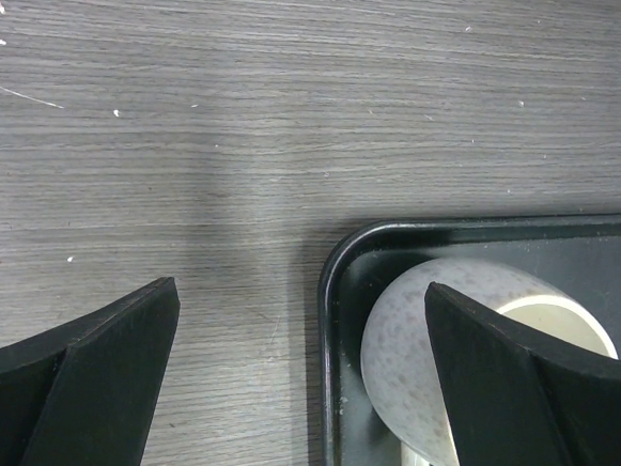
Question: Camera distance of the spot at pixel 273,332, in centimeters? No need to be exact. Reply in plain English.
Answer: 22 centimetres.

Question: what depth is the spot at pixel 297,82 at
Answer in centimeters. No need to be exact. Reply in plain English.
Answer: I'd estimate 22 centimetres.

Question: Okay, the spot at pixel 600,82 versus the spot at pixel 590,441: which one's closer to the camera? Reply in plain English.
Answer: That's the spot at pixel 590,441.

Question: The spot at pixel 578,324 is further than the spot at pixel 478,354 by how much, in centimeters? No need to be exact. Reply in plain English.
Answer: Just about 6 centimetres.

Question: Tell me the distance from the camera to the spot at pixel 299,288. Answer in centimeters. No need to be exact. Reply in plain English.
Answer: 22 centimetres, roughly.

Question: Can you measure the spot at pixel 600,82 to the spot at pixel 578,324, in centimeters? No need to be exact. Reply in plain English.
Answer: Somewhere around 18 centimetres.

